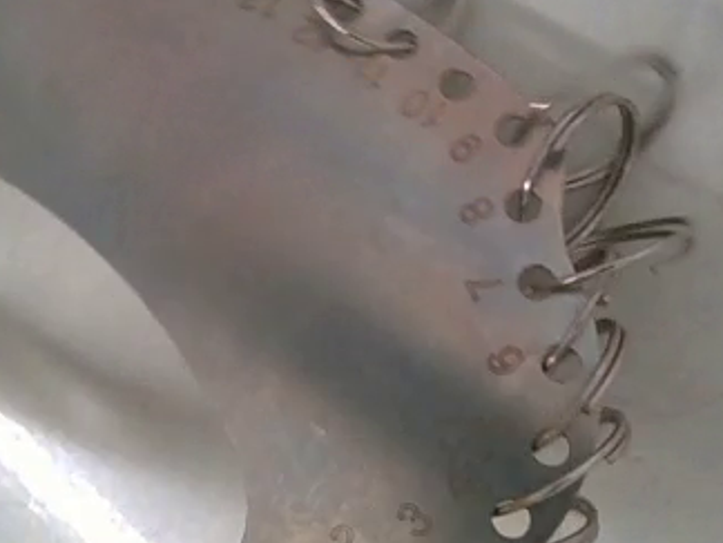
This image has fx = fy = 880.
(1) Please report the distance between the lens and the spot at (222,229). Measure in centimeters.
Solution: ~12.8 centimeters
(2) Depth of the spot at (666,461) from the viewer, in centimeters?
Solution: ~12.5 centimeters
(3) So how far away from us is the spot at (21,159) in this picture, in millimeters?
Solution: ~135 millimeters
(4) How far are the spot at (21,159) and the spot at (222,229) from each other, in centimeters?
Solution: ~3.6 centimeters
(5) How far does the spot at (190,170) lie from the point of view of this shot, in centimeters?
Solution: ~13.0 centimeters
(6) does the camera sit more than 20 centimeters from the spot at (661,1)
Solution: No
